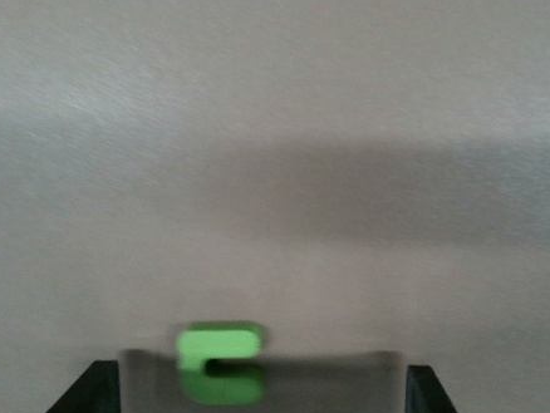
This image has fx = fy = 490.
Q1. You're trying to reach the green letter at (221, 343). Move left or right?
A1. Left

